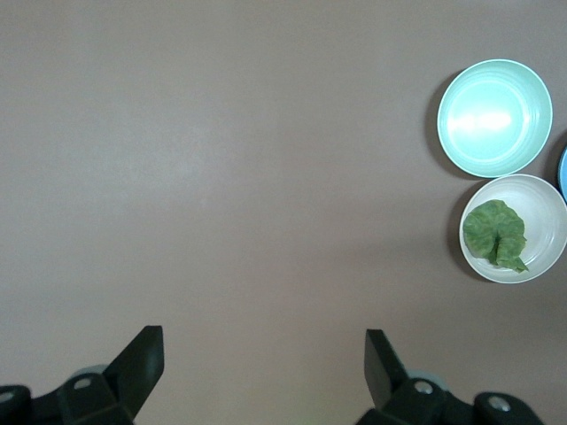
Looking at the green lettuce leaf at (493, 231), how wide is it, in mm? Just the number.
100
